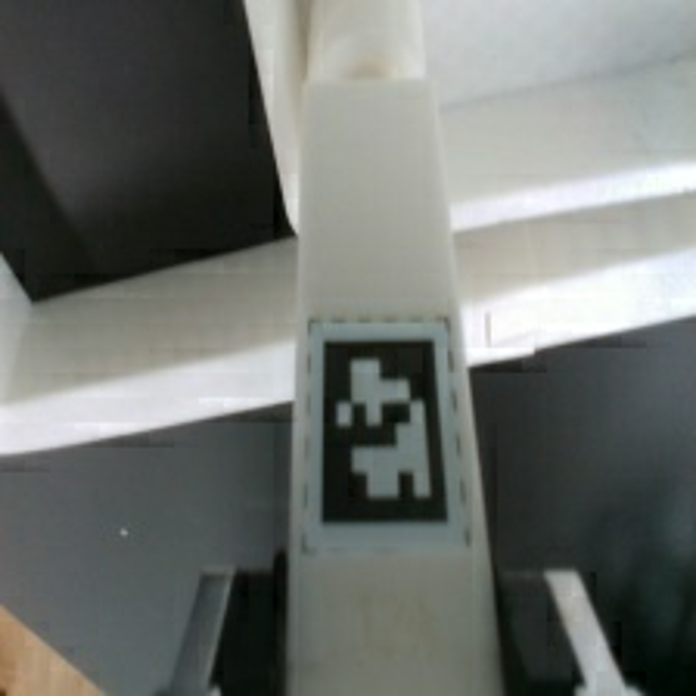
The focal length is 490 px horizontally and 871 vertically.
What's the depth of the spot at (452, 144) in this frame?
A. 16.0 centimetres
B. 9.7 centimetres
A
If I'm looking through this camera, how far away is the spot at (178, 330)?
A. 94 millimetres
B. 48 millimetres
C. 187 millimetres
C
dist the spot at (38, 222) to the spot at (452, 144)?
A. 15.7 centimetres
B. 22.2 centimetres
A
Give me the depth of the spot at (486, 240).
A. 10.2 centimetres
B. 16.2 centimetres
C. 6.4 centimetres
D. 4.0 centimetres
B
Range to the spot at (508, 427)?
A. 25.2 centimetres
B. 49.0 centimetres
A
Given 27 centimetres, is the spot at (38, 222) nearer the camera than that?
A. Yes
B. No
A
